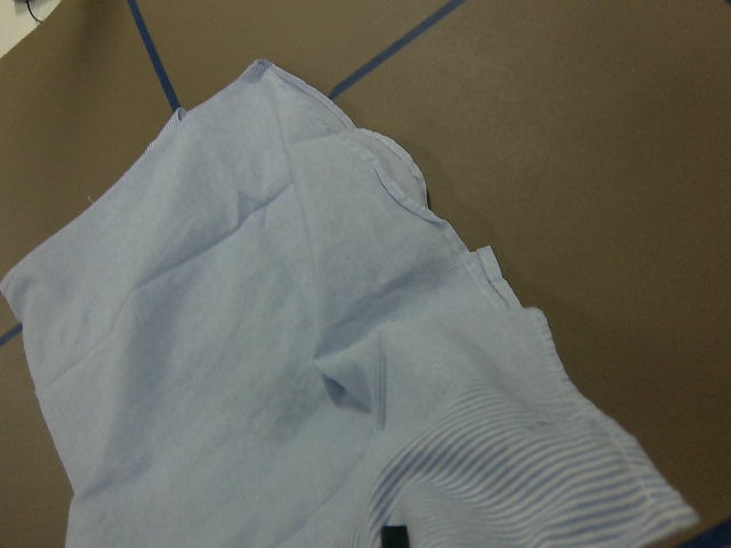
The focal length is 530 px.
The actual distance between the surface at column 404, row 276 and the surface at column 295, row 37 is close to 269 mm.
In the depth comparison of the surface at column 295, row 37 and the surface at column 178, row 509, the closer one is the surface at column 178, row 509.
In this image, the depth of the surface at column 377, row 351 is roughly 338 mm.
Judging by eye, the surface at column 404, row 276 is 370 mm from the camera.
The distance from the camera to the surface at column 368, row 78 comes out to 441 mm.
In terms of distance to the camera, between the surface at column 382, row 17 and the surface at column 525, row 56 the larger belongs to the surface at column 382, row 17.
